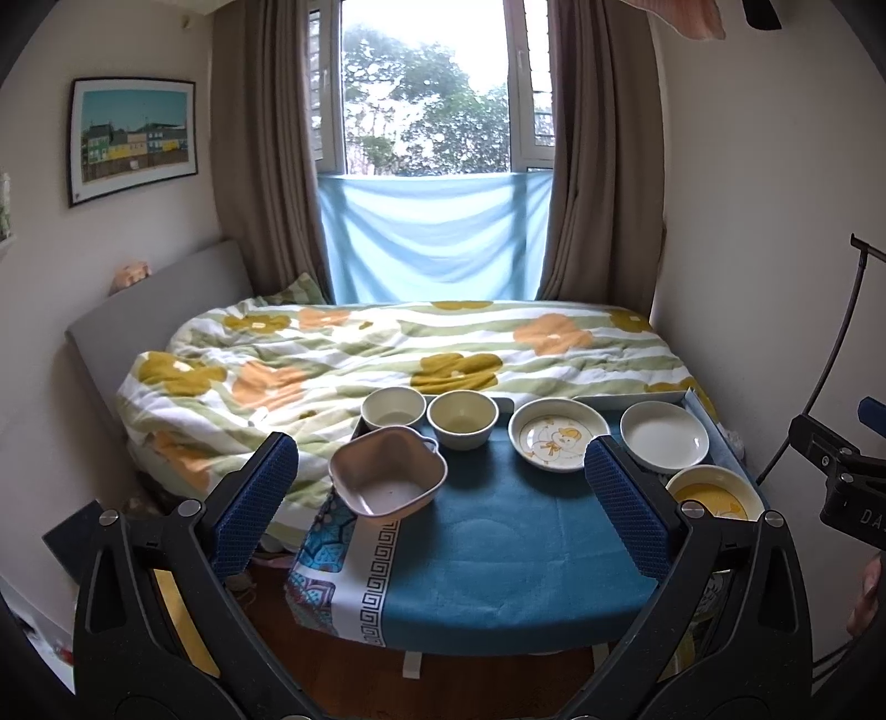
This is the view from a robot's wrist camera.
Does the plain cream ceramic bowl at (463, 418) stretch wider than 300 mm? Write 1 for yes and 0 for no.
0
